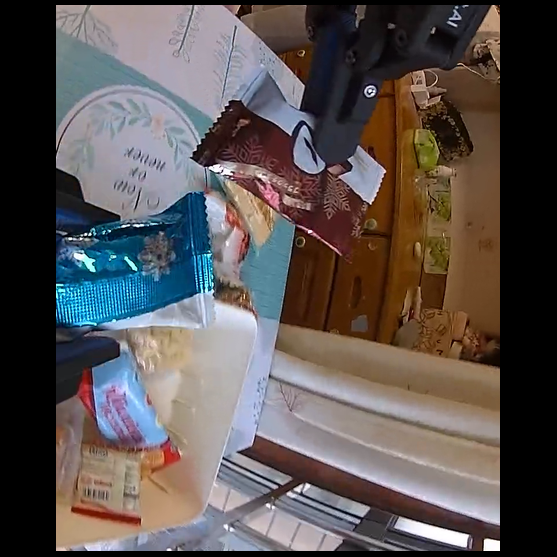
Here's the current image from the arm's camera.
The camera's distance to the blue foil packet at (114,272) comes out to ten centimetres.
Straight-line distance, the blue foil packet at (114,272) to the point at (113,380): twenty-one centimetres.
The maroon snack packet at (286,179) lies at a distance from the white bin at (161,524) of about thirty-four centimetres.
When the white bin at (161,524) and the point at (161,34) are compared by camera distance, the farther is the point at (161,34).
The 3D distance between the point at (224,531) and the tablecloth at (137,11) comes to sixty-eight centimetres.
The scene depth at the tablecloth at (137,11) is twenty-nine centimetres.
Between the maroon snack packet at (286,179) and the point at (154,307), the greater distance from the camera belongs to the maroon snack packet at (286,179).
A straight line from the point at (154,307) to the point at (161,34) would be thirty-seven centimetres long.
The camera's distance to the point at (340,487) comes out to fifty-eight centimetres.
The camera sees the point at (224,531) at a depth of forty-one centimetres.
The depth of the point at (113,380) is twenty-seven centimetres.
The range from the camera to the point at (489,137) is one hundred thirty centimetres.
